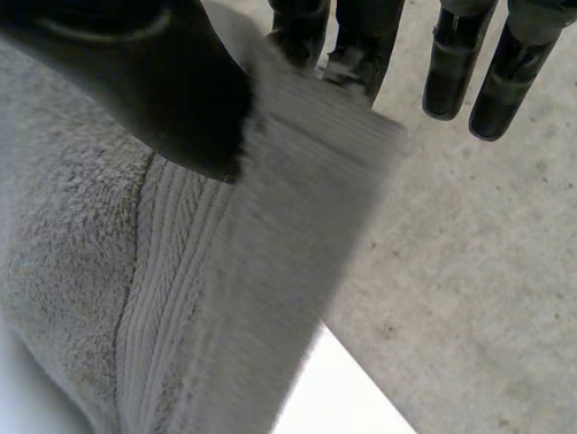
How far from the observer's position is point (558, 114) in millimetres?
615

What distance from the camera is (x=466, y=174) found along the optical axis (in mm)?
667

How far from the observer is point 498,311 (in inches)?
24.36

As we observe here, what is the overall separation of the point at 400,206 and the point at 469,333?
217mm

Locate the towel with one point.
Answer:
(178, 307)

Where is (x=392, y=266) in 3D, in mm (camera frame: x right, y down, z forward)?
(165, 78, 706)

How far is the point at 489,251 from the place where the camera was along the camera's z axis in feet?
2.088

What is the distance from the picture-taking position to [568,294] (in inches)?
22.78

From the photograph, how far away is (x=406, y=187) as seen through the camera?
0.712m

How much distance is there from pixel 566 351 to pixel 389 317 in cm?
24.6

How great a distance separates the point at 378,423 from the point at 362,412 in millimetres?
28

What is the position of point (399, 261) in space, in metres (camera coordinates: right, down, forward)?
(0.174, 0.071, 0.701)

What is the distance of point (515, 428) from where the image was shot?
0.586m

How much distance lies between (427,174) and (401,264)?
0.145 m

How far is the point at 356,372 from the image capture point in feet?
2.244
